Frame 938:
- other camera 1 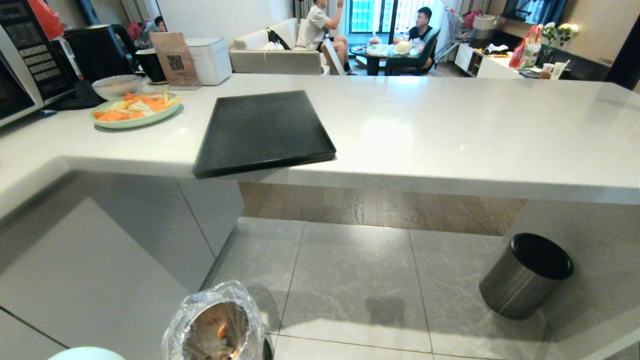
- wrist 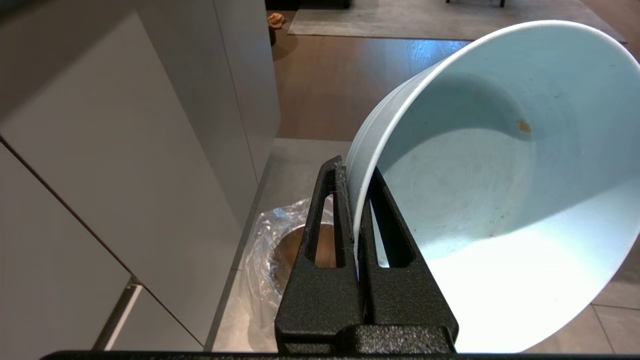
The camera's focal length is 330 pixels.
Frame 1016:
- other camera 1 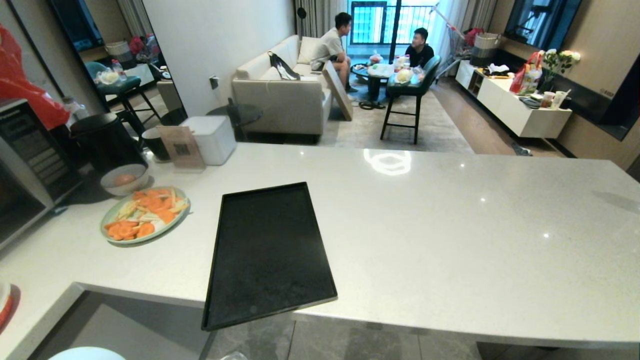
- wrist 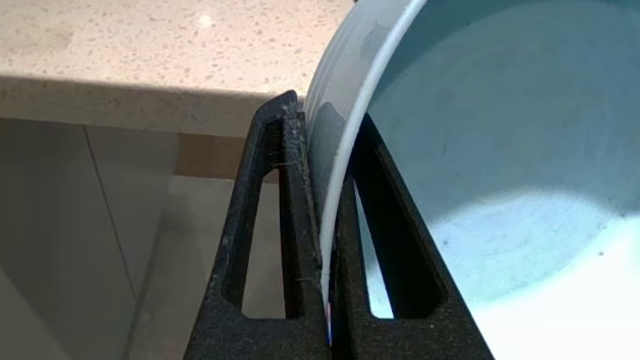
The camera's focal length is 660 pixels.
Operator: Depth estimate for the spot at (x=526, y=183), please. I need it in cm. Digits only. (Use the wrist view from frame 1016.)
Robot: 22.8
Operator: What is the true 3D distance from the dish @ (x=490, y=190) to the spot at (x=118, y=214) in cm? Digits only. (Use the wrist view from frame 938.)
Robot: 42.8
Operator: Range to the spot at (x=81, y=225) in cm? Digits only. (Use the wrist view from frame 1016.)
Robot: 77.2
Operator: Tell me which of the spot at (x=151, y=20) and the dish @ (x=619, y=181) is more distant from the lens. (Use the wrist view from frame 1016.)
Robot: spot at (x=151, y=20)
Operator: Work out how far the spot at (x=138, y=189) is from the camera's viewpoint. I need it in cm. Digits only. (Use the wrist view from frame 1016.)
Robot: 100.8
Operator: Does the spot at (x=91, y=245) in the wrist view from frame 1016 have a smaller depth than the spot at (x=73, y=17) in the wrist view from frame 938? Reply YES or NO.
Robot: NO.
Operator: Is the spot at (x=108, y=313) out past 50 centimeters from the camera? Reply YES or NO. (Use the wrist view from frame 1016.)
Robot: YES.
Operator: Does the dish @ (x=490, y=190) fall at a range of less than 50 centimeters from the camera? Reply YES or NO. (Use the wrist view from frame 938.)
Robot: YES.
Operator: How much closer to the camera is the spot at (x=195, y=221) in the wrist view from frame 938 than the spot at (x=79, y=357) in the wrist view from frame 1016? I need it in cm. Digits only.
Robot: 18.5
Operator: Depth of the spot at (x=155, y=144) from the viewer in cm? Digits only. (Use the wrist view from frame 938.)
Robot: 48.8
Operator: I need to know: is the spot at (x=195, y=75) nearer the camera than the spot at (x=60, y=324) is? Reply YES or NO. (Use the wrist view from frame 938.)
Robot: NO.
